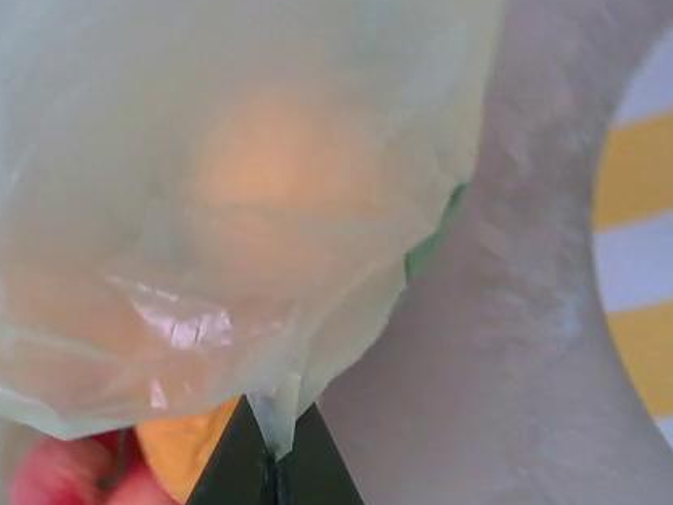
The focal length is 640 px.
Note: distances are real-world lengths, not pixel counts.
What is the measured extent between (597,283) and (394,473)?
0.11m

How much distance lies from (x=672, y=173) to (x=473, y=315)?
88mm

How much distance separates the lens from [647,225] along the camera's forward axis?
0.769 ft

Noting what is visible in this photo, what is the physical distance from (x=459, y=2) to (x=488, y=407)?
192 millimetres

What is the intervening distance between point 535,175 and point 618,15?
0.08 m

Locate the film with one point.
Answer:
(160, 112)

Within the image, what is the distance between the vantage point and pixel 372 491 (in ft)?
0.86

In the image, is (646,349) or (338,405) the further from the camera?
(338,405)

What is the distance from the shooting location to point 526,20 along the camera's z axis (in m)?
0.29

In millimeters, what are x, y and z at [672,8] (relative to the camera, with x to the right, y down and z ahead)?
(133, -97, 259)

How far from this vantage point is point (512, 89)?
0.922ft

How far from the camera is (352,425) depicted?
0.899 ft

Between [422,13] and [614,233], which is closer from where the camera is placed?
[614,233]

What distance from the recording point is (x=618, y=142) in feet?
0.80

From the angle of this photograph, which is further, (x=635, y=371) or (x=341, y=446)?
(x=341, y=446)

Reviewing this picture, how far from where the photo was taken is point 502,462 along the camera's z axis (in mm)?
245

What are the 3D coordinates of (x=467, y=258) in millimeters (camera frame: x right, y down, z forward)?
(53, 2, 270)

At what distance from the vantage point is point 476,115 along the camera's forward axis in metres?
0.29
